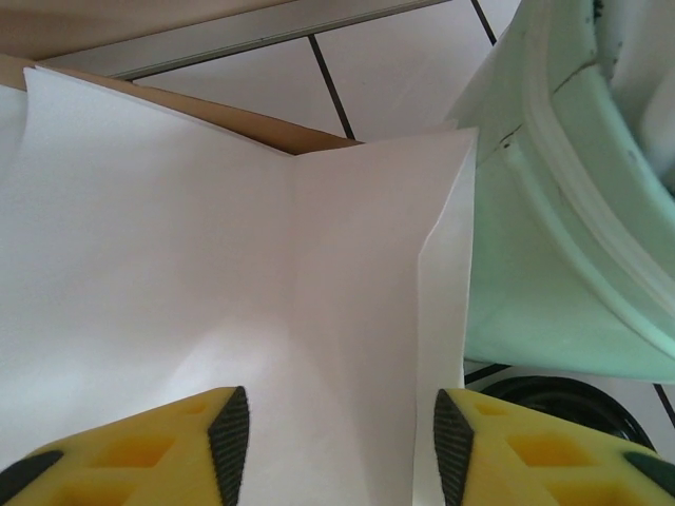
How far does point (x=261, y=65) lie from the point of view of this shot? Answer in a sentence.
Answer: Along the camera's viewing axis, point (x=261, y=65) is 8.7 inches out.
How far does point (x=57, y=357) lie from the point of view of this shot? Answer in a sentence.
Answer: Along the camera's viewing axis, point (x=57, y=357) is 5.6 inches out.
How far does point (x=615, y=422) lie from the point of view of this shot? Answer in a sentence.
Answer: Along the camera's viewing axis, point (x=615, y=422) is 6.7 inches out.
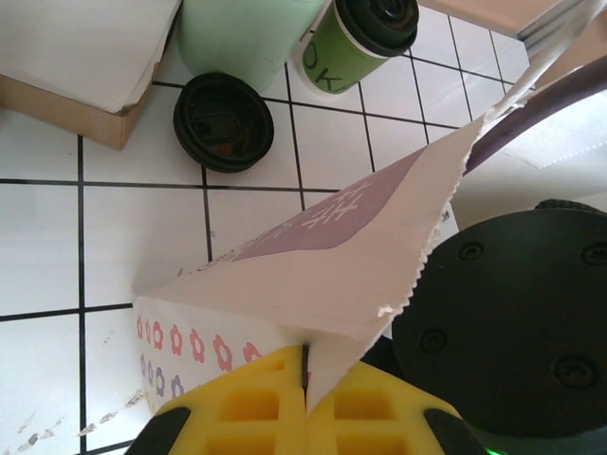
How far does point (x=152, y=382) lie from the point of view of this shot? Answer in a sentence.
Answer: Along the camera's viewing axis, point (x=152, y=382) is 9.9 inches out.
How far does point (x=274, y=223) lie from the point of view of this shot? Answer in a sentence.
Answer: Along the camera's viewing axis, point (x=274, y=223) is 14.5 inches out.
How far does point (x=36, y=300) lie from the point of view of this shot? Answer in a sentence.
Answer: Along the camera's viewing axis, point (x=36, y=300) is 10.6 inches out.
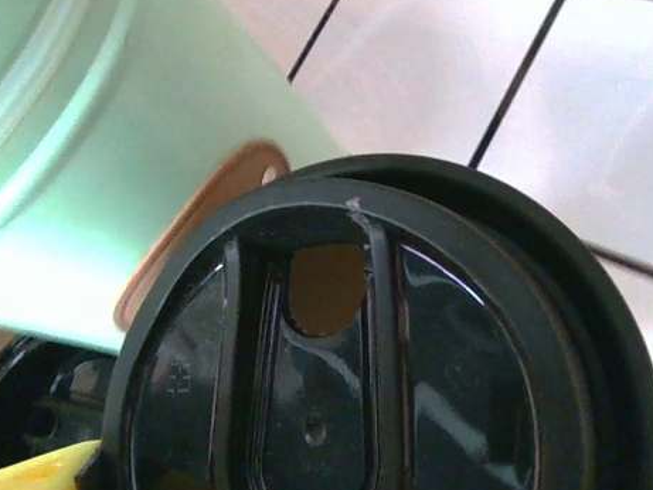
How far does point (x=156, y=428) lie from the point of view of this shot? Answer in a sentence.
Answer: Along the camera's viewing axis, point (x=156, y=428) is 3.3 inches out.
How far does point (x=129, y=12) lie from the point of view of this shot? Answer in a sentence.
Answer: Along the camera's viewing axis, point (x=129, y=12) is 3.8 inches out.
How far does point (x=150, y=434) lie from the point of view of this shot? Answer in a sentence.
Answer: Along the camera's viewing axis, point (x=150, y=434) is 3.3 inches out.
